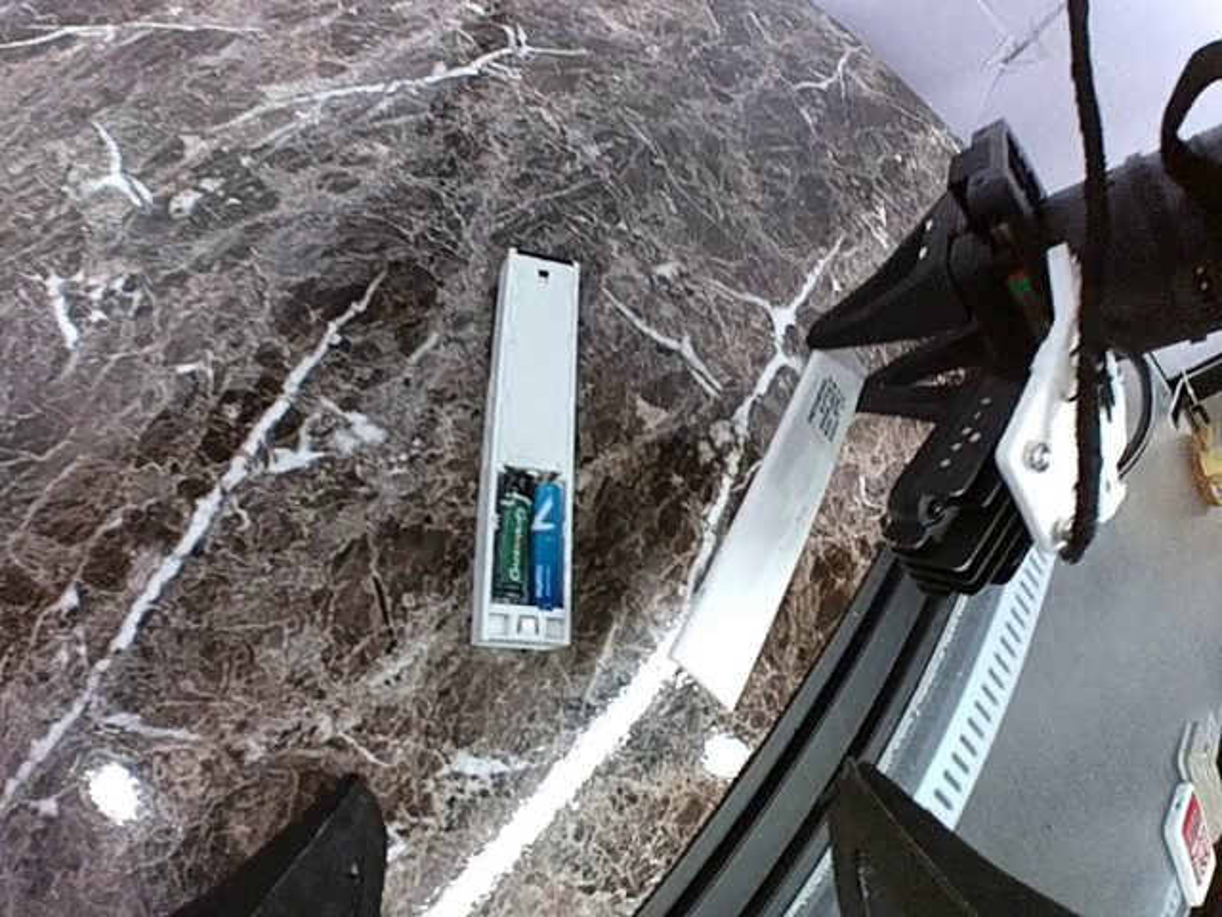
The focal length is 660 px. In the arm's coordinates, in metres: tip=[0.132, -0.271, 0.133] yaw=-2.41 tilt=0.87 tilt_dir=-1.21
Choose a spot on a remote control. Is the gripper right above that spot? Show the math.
Remote control: at (531, 409)
Going straight down, the gripper lands at: (461, 753)
Offset right in the image ≈ 0.016 m
Offset up in the image ≈ 0.118 m
Image right, in the arm's axes = (cos(yaw), sin(yaw)) = (cos(-2.41), sin(-2.41)) = (-0.744, -0.668)
Image up, in the arm's axes = (-sin(yaw), cos(yaw)) = (0.668, -0.744)
Move = offset right × image right + offset up × image up = 0.016 × (-0.744, -0.668) + 0.118 × (0.668, -0.744) = (0.067, -0.098) m
New position = tip + move = (0.132, -0.271) + (0.067, -0.098) = (0.199, -0.369) m
Distance to move = √(0.067² + (-0.098)²) = 0.119 m
Lined up (within 0.02 m)? 0.119 ≥ 0.02, so no
